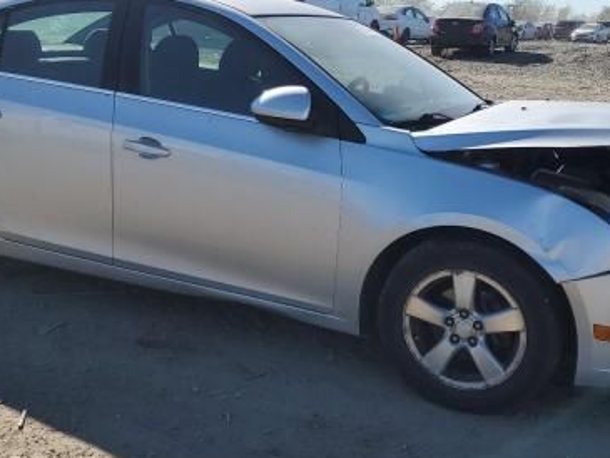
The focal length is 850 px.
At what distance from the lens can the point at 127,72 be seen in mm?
4157

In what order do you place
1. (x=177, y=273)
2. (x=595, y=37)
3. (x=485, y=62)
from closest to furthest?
(x=177, y=273)
(x=485, y=62)
(x=595, y=37)

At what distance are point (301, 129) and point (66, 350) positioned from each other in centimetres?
155

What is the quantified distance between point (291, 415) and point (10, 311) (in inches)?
69.7

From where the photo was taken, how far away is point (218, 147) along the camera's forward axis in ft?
12.6

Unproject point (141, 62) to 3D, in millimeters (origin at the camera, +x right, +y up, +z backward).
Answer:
(-807, 820, -4160)

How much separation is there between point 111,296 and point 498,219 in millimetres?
2316

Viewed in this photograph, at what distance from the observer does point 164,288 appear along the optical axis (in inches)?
164

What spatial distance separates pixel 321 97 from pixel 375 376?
1.30 m

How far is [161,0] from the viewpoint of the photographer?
4225 millimetres

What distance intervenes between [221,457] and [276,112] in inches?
56.4

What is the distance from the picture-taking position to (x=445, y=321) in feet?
11.6

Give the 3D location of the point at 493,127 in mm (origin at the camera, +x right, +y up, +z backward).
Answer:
(821, 440, -3688)

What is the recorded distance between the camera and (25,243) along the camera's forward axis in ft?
14.6

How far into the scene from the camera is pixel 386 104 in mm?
3962

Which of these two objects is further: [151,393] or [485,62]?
[485,62]

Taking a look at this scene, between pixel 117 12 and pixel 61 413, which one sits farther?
pixel 117 12

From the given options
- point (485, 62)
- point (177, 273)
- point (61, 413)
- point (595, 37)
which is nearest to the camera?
point (61, 413)

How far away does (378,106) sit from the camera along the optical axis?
3887 mm

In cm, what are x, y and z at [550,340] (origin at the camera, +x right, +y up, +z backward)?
(97, -44, -338)

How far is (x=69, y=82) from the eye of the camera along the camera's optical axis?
4261 mm

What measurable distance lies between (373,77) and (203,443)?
193 cm
